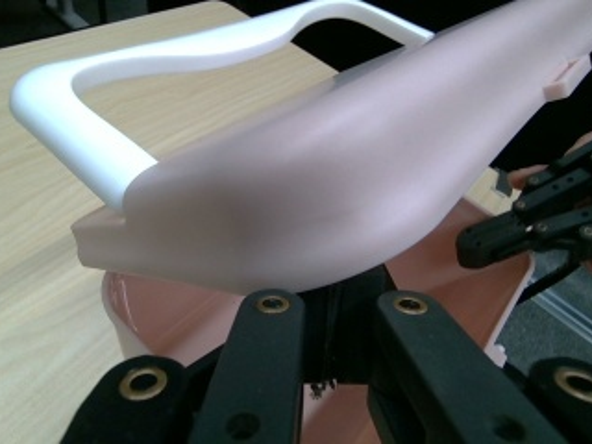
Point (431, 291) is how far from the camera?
0.326 m
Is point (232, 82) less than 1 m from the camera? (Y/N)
Y
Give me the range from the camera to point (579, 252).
0.239 m
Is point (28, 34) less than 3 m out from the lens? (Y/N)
Y
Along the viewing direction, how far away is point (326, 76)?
0.589 m
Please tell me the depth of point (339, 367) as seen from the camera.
0.083 m
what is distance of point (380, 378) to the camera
0.077 m
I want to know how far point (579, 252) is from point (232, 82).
0.430 m
